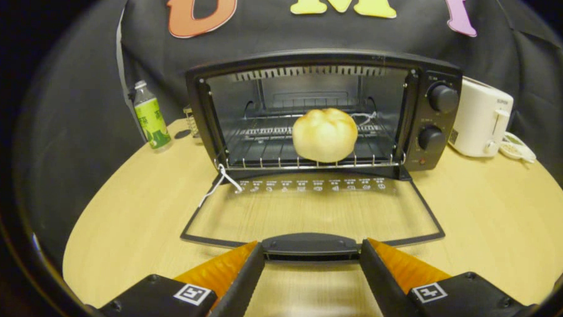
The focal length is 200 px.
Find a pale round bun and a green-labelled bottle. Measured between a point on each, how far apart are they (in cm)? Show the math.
Pale round bun: at (323, 135), depth ~ 19.6 cm
Green-labelled bottle: at (151, 117), depth ~ 33.6 cm
Offset in the image plane ~ 39.2 cm
Depth offset = 33.6 - 19.6 = 14.0 cm
Distance = sqrt(offset in the image plane**2 + depth offset**2) = sqrt(39.2**2 + 14.0**2) = 41.6 cm
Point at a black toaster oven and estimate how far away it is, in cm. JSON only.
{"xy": [392, 63], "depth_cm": 16.9}
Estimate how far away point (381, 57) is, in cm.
16.5
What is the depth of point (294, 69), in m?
0.182
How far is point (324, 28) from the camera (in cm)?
45.0
